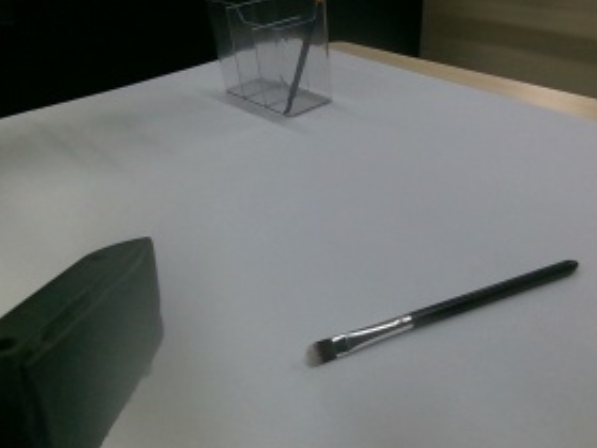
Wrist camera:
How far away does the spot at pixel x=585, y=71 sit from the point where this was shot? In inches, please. approx. 52.0 inches
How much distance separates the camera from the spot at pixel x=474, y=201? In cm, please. approx. 30.8 centimeters
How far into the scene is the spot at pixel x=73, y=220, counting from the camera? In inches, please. approx. 13.9 inches
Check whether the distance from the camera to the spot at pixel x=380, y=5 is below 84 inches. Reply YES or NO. YES
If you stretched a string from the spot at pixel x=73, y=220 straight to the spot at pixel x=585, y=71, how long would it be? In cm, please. approx. 148.7 centimeters
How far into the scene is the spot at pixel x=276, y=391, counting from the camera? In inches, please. approx. 8.2 inches
